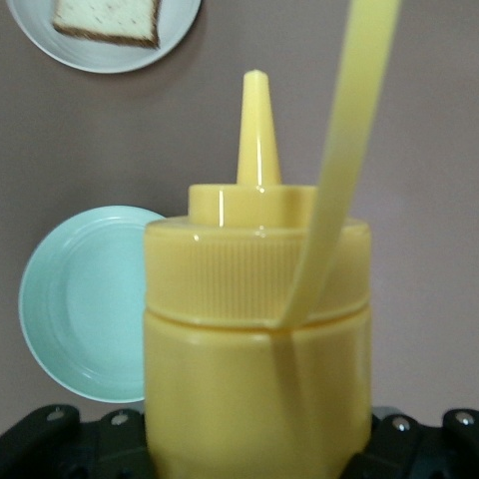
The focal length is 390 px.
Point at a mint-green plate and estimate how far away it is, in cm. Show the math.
Location: (81, 296)
Opposite edges: (76, 392), (95, 209)
Span in the image = √((95 − 76)² + (392 − 209)²) = 184 px
Real span ≈ 18.6 cm
Depth = focal length × real span ÷ span in the image = 390 × 18.6 ÷ 184 = 39.4 cm
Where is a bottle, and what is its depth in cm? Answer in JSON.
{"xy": [251, 398], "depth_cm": 8.0}
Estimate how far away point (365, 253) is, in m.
0.316
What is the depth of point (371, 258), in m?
0.417
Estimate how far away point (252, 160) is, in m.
0.096
